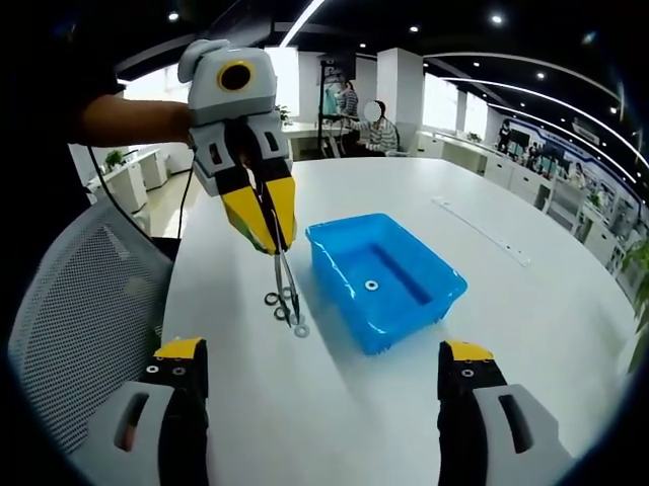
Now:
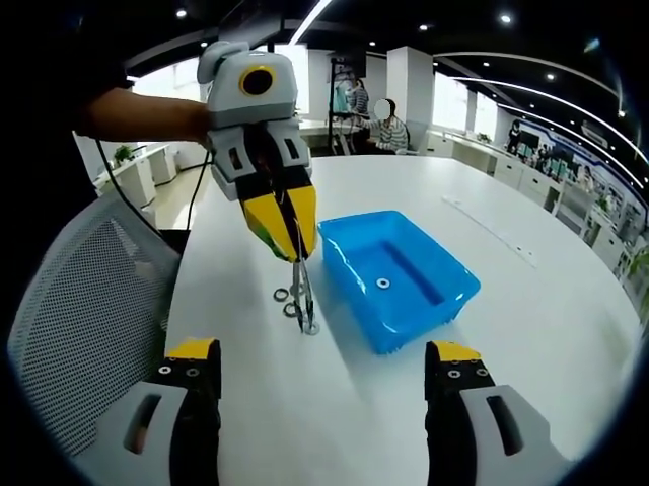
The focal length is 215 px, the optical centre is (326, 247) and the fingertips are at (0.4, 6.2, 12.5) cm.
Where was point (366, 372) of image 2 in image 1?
[357, 372]
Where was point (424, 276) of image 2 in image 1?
[412, 278]
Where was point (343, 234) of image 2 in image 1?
[331, 238]
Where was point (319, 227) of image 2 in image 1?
[308, 232]
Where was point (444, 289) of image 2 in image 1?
[432, 289]
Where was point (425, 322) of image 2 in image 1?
[413, 322]
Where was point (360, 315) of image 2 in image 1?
[349, 317]
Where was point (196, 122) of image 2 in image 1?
[177, 121]
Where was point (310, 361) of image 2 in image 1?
[301, 363]
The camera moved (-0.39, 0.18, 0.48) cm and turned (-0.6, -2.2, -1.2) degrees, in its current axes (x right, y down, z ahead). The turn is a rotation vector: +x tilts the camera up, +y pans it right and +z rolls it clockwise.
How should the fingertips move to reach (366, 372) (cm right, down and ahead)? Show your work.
Match in image 1: (357, 372)
Lens distortion: too large to triangulate
Estimated depth ≈ 16.4 cm
Right of the camera ≈ 3.6 cm
Down from the camera ≈ 11.0 cm
Offset = (right, down, depth) − fingertips = (3.6, 11.0, 16.4) − (0.4, 6.2, 12.5) = (3.2, 4.8, 3.9) cm
Between the fingers? no
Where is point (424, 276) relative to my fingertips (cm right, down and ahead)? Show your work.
Match in image 1: (412, 278)
Lens distortion: small
With the camera's turn undone = (412, 278) rotated by (0.6, 2.2, 1.2) degrees = (421, 278)
Shift in x = 421 − 424 = -3 px, too small to triangulate
Estimated depth ≈ 24.9 cm
Right of the camera ≈ 12.4 cm
Down from the camera ≈ 3.7 cm
Offset = (right, down, depth) − fingertips = (12.4, 3.7, 24.9) − (0.4, 6.2, 12.5) = (12.0, -2.5, 12.4) cm
Between the fingers? no
